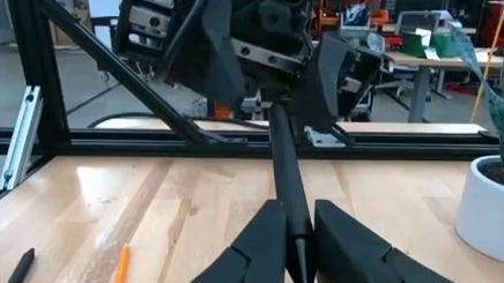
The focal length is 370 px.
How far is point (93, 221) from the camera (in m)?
0.40
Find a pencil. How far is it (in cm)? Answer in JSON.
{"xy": [123, 266], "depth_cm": 33.3}
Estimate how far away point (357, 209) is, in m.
0.43
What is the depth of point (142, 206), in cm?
43.5
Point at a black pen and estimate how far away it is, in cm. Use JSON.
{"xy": [20, 273], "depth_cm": 31.7}
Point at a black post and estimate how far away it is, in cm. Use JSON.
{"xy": [41, 68], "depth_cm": 51.7}
